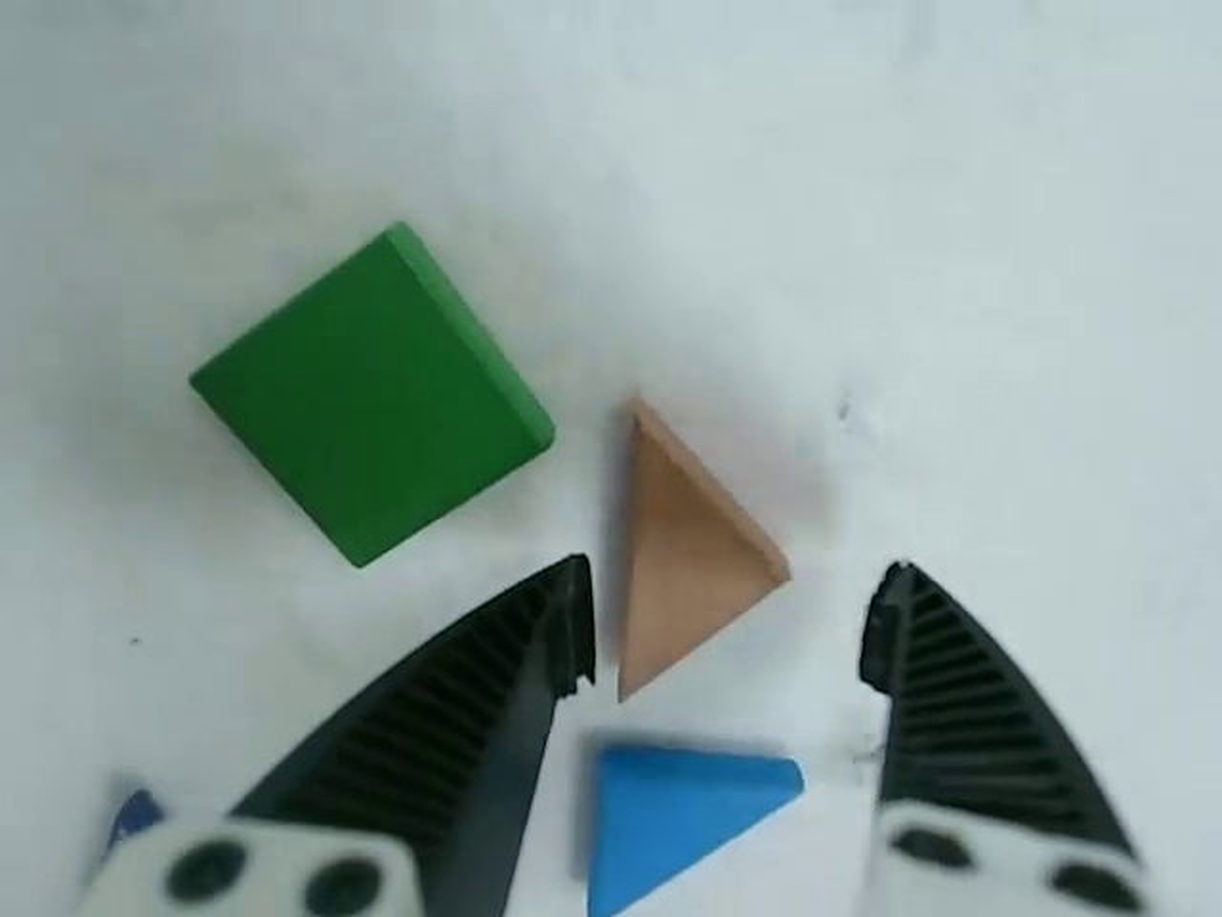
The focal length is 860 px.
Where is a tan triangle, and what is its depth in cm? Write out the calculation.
Pixel: (688, 553)
Edges: (625, 549), (784, 555)
Size in pixels = √((784 − 625)² + (555 − 549)²) = 159 px
True size ≈ 2.6 cm
Depth = focal length × true size / size in pixels = 860 × 2.6 / 159 = 14.1 cm
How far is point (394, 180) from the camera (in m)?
0.121
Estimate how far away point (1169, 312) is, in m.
0.131
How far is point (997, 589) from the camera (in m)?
0.151
